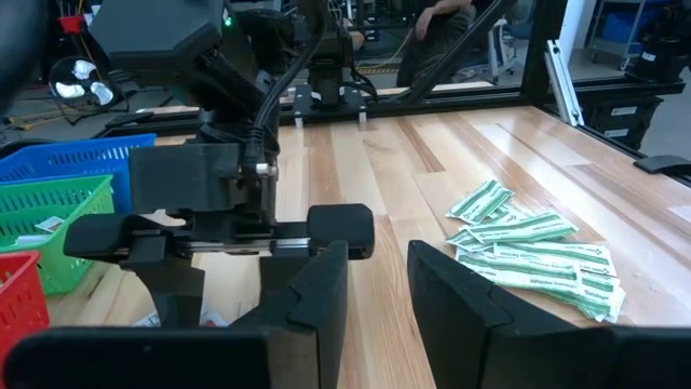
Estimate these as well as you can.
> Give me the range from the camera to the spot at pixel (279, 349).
Around 0.037 m.
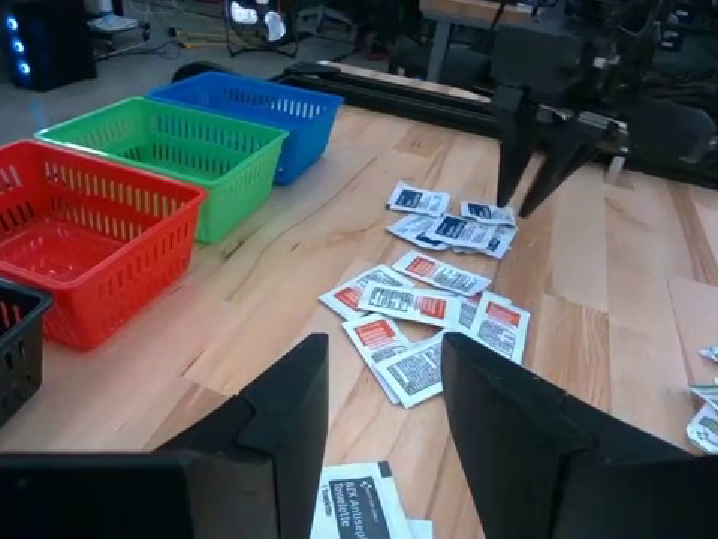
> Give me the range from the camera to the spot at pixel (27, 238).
Around 0.323 m.
